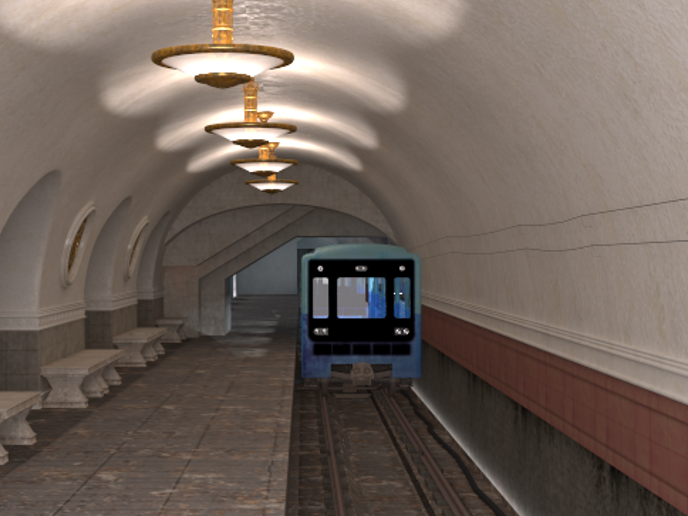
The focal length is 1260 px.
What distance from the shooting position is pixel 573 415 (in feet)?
35.9

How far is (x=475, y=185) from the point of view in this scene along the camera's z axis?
1397cm

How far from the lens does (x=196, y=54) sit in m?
8.46

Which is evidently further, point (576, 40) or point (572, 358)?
point (572, 358)

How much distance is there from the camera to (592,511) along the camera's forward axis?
1072cm

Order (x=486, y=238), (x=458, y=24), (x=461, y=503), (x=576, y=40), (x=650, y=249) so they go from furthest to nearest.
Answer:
(x=486, y=238)
(x=461, y=503)
(x=458, y=24)
(x=650, y=249)
(x=576, y=40)

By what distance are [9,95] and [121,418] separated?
208 inches

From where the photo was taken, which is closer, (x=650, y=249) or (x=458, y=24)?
(x=650, y=249)

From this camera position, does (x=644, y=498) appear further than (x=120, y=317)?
No

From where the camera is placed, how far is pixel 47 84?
1095 cm

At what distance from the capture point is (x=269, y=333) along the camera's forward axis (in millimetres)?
31342

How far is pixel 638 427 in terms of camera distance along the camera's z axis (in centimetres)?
884

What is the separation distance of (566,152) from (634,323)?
1351mm

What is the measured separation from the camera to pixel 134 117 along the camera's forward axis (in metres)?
15.0

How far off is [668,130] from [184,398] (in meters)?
10.8

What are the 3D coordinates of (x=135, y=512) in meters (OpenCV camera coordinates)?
(-1.52, 1.86, 9.14)

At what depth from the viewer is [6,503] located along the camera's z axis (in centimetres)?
941

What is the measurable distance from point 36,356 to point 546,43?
9.44 m

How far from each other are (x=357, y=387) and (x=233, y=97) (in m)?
12.1

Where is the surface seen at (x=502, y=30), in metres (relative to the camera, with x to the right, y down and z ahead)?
(1.04, -1.50, 8.35)

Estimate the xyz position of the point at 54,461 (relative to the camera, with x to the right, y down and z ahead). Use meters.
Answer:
(-2.65, 1.86, 11.42)

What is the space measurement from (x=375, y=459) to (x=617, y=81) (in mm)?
12355

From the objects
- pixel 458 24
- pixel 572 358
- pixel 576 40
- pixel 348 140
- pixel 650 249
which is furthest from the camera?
pixel 348 140
